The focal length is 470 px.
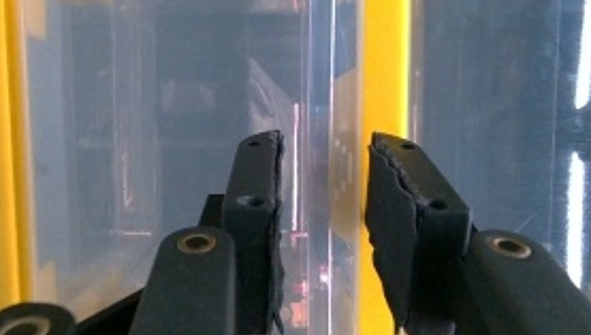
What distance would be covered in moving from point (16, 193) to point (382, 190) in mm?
90

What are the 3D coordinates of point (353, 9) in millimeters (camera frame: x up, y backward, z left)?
(36, -105, -13)

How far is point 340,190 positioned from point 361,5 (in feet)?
0.143

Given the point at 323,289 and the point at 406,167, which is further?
the point at 323,289

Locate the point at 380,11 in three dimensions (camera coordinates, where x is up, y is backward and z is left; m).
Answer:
(0.036, -0.105, -0.020)

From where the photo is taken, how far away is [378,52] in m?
0.107

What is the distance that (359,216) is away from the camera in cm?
10.5

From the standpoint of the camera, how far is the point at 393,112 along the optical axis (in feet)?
0.357

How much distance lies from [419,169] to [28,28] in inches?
3.92

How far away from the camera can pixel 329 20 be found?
4.13 inches

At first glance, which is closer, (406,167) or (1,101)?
(406,167)

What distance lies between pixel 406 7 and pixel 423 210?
5.7 cm

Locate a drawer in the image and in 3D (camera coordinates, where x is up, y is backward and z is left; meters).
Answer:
[321, 144], at (0.005, -0.097, -0.005)

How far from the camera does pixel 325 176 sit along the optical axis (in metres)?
0.093

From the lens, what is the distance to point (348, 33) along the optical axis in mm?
105

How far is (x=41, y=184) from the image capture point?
0.389ft

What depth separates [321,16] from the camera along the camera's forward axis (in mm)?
105

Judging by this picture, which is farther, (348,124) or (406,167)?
(348,124)
